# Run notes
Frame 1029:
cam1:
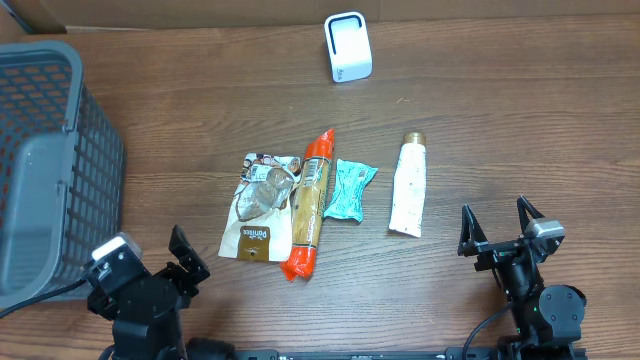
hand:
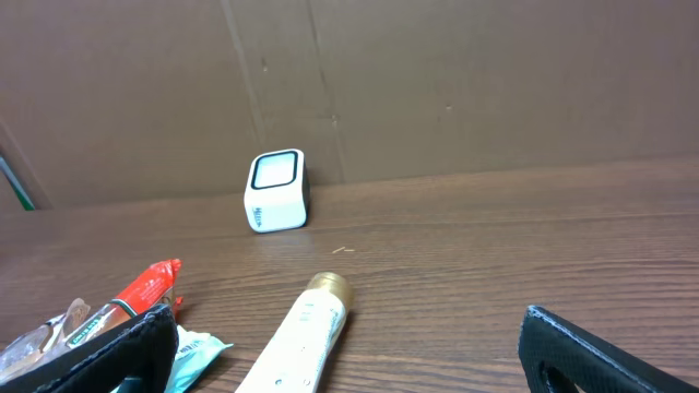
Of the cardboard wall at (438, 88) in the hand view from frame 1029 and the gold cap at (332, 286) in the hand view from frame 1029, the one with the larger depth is the cardboard wall.
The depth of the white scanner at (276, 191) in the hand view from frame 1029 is 0.523 m.
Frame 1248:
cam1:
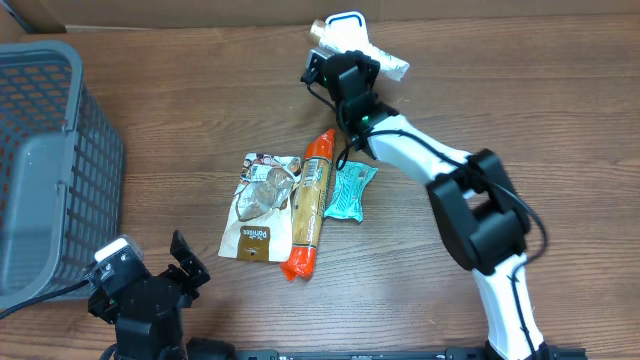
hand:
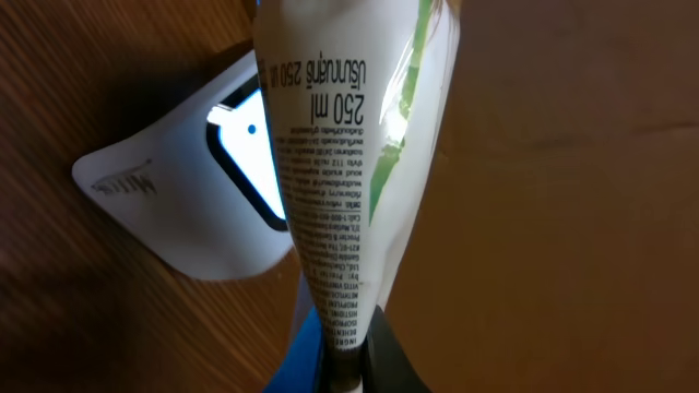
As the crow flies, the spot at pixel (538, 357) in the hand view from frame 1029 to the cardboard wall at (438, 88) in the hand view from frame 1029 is 0.524 m.
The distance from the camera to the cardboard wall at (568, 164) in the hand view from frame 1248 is 0.240 m.
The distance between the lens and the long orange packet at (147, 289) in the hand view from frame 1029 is 0.358 m.
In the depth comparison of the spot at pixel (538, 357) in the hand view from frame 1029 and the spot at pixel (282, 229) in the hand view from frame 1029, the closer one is the spot at pixel (538, 357) in the hand view from frame 1029.
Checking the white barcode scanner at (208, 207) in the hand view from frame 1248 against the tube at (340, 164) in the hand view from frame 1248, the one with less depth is the tube.
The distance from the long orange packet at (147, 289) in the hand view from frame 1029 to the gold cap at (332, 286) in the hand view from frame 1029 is 0.191 m.
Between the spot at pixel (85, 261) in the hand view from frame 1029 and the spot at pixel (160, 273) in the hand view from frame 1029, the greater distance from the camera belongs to the spot at pixel (85, 261) in the hand view from frame 1029.
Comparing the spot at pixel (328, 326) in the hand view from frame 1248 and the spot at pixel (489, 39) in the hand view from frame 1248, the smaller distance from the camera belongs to the spot at pixel (328, 326) in the hand view from frame 1248.
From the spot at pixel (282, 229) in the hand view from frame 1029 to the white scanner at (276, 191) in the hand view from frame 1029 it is 0.061 m.
